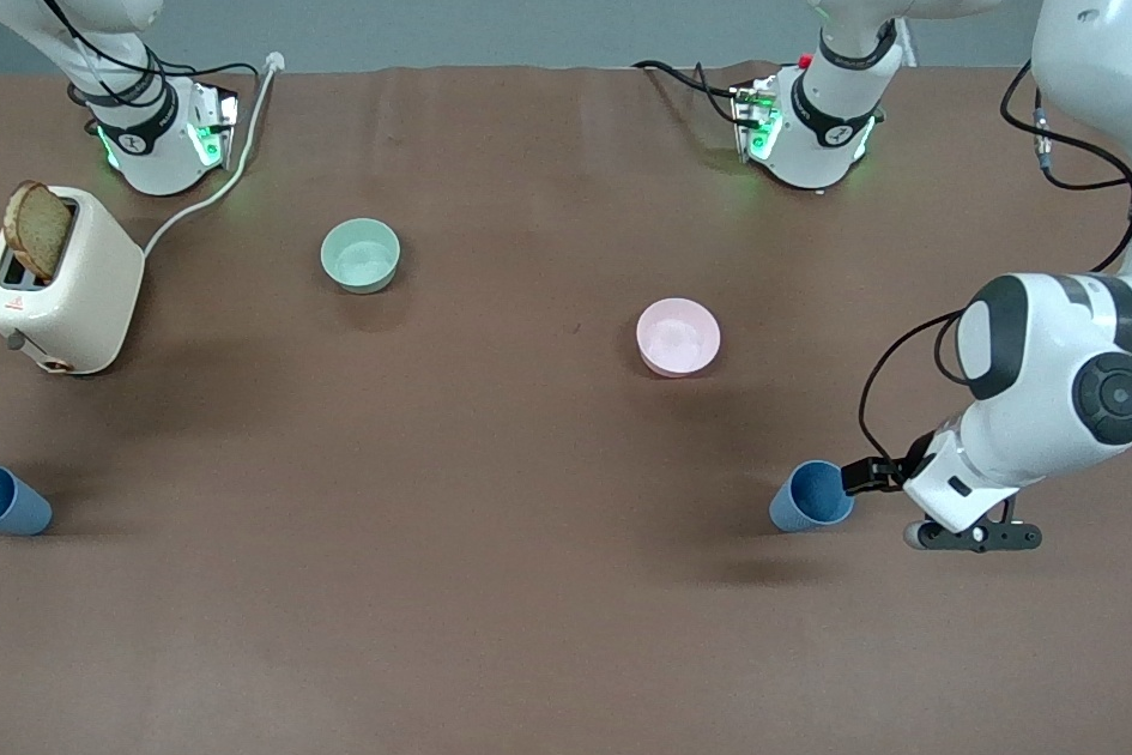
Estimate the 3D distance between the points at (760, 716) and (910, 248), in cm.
76.0
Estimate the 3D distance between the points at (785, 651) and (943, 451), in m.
0.40
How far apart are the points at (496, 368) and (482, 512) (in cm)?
22.2
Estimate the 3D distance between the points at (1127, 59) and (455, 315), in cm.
82.1
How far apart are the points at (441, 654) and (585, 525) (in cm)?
26.1
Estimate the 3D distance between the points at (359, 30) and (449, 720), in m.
2.25
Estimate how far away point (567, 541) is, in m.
1.08
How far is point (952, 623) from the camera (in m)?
1.04
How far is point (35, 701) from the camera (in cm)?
102.7
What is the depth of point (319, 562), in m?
1.08
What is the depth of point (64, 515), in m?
1.12
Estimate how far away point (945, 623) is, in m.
1.04
